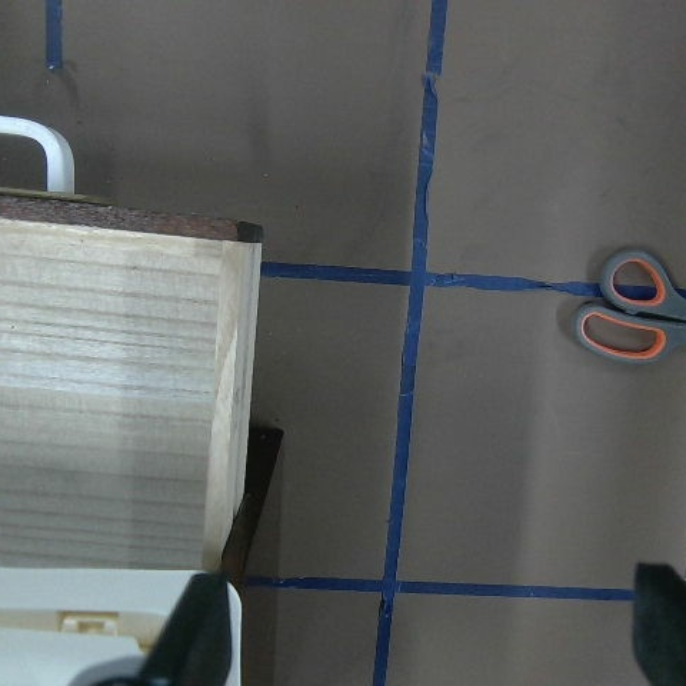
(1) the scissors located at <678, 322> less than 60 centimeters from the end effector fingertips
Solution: yep
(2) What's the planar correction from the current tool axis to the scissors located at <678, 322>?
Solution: 20.3 centimeters right, then 3.7 centimeters up
